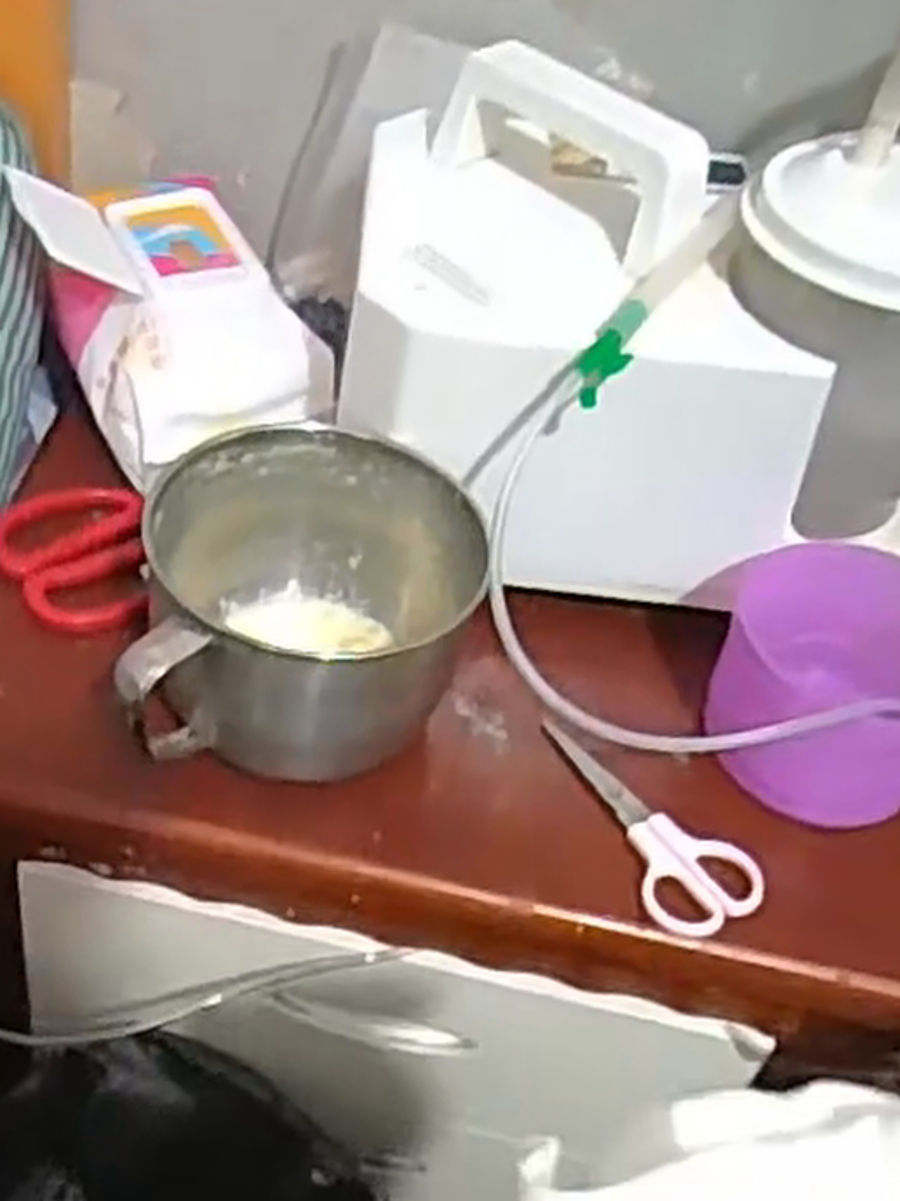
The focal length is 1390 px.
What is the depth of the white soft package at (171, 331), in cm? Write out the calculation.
Edges: (7, 170), (143, 492)
Real span ≈ 17.9 cm
Apparent span = √((143 − 7)² + (492 − 170)²) = 350 px
Distance from the camera = focal length × real span / apparent span = 1390 × 17.9 / 350 = 71.1 cm
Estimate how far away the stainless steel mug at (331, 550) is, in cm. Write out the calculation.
Edges: (148, 592), (486, 592)
Real span ≈ 14.5 cm
Apparent span = 486 − 148 = 338 px
Distance from the camera = focal length × real span / apparent span = 1390 × 14.5 / 338 = 59.6 cm
